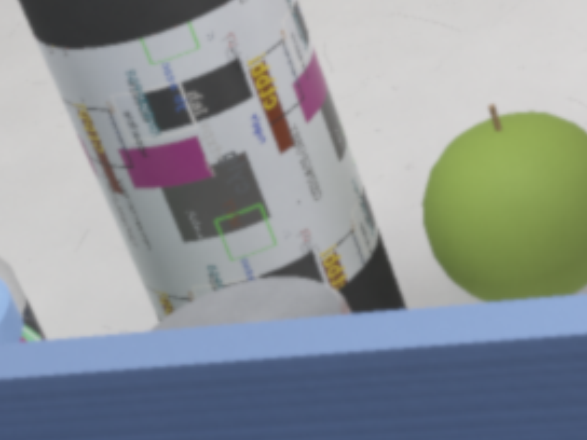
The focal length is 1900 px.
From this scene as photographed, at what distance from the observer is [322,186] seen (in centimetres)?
66.9

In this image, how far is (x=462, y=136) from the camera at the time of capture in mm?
692

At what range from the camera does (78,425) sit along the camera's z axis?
17.07 inches

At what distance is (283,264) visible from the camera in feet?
2.191

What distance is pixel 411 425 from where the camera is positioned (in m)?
0.401

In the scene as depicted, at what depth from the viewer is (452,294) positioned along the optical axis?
73.1 centimetres

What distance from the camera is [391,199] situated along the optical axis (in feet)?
2.663
